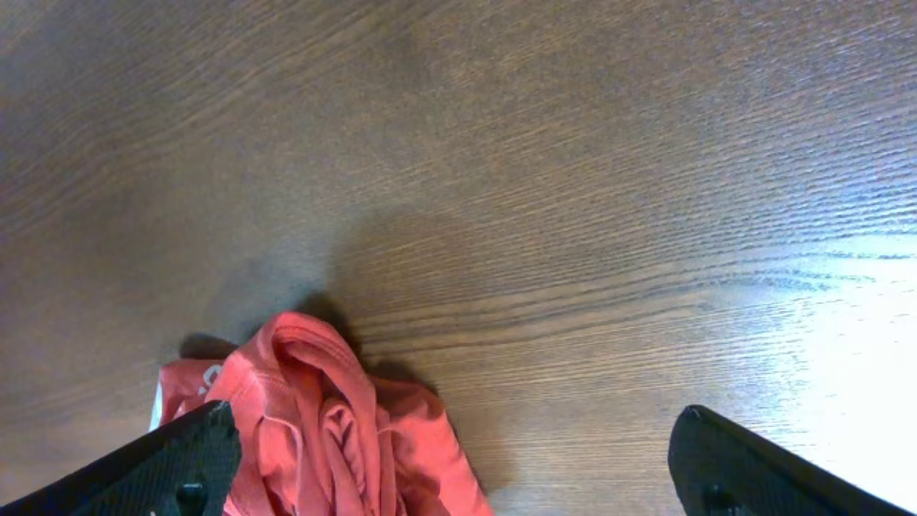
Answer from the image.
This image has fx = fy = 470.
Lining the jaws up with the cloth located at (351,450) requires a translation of 2.3 inches left and 5.3 inches down.
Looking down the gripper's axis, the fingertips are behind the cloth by 4.7 inches.
